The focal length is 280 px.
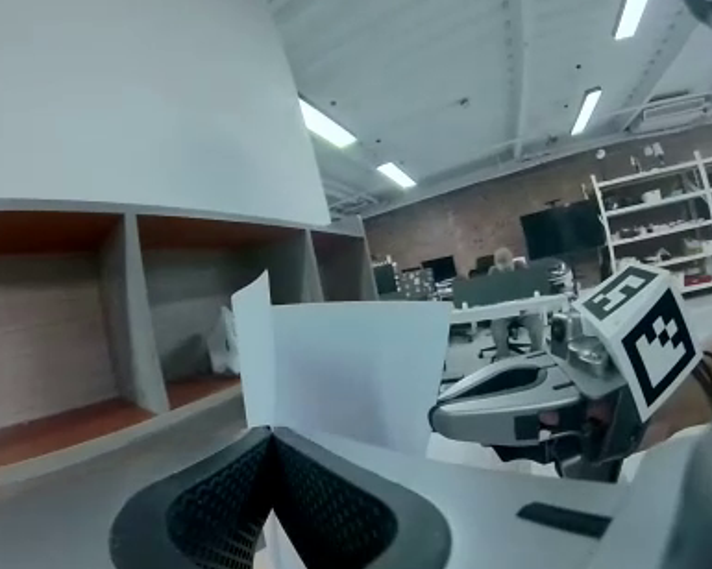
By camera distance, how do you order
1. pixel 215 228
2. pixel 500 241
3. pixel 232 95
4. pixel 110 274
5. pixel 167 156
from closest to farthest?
pixel 110 274 → pixel 215 228 → pixel 167 156 → pixel 232 95 → pixel 500 241

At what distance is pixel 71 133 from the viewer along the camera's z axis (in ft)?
0.75

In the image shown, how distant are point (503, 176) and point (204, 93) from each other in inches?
198.68

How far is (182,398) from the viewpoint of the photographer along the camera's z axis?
0.827ft

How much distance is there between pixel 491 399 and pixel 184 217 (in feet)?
1.08

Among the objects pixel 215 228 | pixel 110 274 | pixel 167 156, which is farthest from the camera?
pixel 167 156

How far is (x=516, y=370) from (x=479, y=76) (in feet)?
10.53

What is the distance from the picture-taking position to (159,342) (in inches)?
12.67

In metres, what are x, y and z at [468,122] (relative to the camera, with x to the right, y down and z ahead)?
(1.461, -1.934, 3.235)

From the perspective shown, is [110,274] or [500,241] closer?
[110,274]

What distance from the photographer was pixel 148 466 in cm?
26.7

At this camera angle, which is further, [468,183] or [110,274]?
[468,183]

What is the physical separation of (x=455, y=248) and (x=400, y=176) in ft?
5.23

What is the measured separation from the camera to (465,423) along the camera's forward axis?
0.611 feet

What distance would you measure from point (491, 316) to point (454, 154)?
9.047 ft

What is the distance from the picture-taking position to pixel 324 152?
316.8 cm

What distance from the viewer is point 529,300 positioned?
2262mm

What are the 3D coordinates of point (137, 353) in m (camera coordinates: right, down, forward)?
(-0.205, 0.069, 0.208)

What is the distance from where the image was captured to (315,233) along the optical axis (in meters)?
0.52

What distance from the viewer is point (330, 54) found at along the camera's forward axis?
176.6 centimetres

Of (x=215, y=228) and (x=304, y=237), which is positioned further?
(x=304, y=237)

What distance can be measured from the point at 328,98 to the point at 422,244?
3.07m

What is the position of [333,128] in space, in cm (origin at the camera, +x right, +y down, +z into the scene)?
(-12.5, -125.7, 210.7)
